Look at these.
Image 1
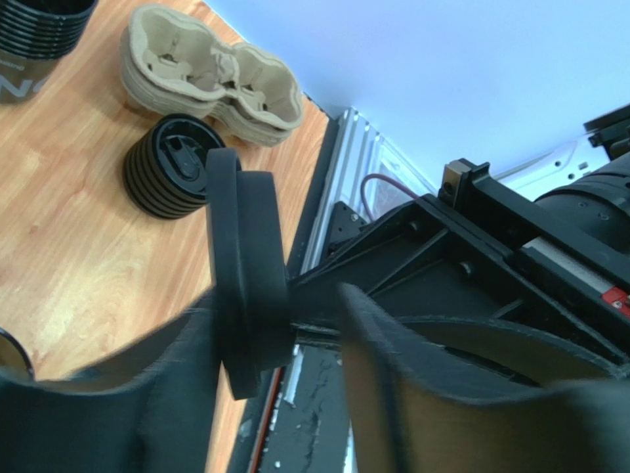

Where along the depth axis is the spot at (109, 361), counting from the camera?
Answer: Looks like 7.7 centimetres.
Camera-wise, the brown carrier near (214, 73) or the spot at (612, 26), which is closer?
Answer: The brown carrier near (214, 73) is in front.
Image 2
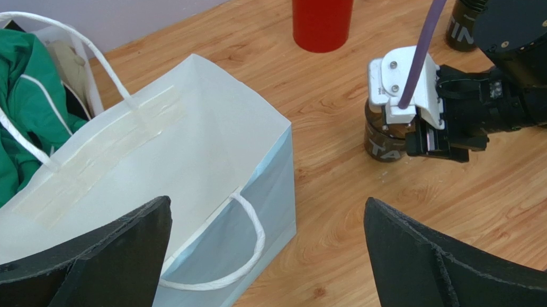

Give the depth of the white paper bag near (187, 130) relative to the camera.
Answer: 33.5 centimetres or so.
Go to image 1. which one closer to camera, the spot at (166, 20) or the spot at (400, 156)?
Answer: That would be the spot at (166, 20).
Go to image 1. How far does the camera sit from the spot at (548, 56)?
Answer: The depth is 62.5 centimetres.
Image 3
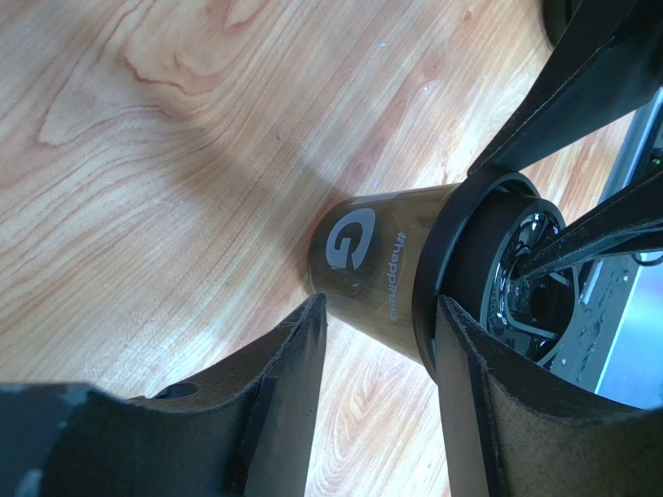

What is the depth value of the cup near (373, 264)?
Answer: About 17.6 centimetres.
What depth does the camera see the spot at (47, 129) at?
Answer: 16.0 centimetres or so.
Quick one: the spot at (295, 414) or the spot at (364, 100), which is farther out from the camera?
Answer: The spot at (364, 100).
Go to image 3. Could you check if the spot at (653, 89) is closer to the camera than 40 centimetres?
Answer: Yes
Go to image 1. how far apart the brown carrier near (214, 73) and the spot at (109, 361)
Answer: I'd say 43.4 centimetres.
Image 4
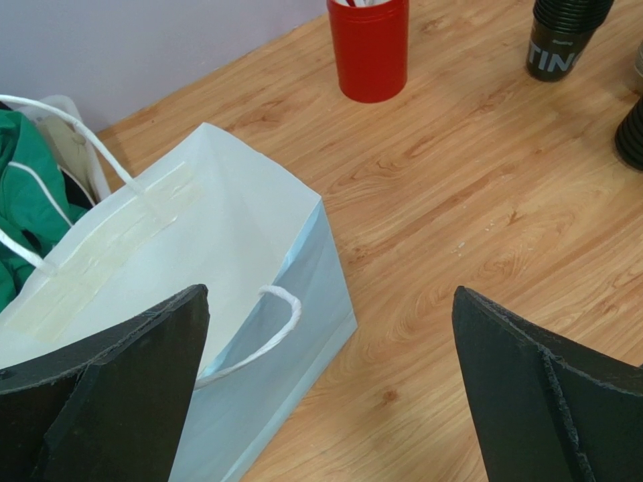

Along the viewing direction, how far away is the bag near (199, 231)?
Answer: It's roughly 36.3 centimetres from the lens.
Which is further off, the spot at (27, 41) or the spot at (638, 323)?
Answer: The spot at (27, 41) lies farther out.
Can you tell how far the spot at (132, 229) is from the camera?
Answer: About 31.6 centimetres from the camera.
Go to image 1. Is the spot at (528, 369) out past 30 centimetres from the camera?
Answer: No
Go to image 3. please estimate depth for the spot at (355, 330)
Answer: Around 25.4 centimetres.
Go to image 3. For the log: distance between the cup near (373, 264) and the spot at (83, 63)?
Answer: Around 12.4 centimetres.
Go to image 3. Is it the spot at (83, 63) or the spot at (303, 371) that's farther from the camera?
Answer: That's the spot at (83, 63).
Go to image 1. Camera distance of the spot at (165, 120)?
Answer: Maybe 38.4 centimetres.
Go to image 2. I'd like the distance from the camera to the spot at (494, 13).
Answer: Estimated at 23.4 centimetres.
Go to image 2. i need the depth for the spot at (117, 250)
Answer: It's 9.5 centimetres away.
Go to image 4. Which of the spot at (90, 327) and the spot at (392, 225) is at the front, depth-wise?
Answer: Should be the spot at (90, 327).
